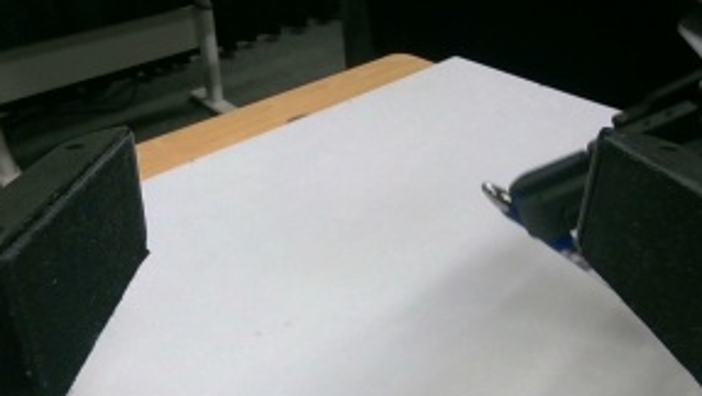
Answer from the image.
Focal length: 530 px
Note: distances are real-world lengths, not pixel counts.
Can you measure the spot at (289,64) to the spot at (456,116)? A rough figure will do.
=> Close to 186 cm.
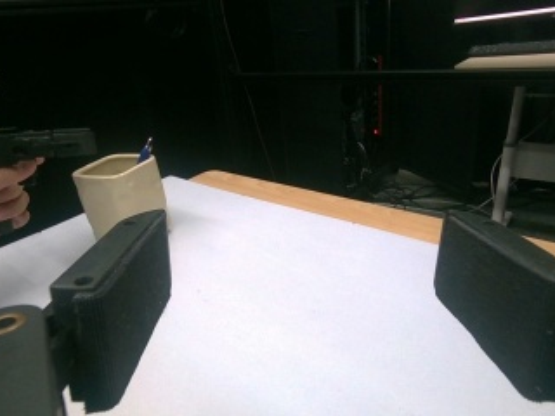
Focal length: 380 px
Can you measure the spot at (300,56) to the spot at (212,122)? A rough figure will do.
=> Close to 45 cm.
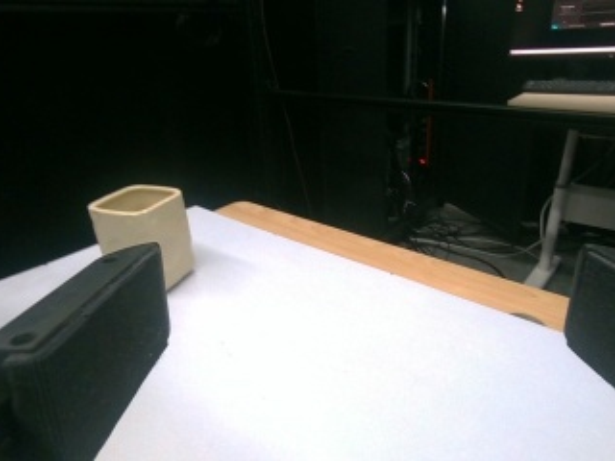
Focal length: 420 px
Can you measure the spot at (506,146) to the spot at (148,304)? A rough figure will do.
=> Close to 191 cm.
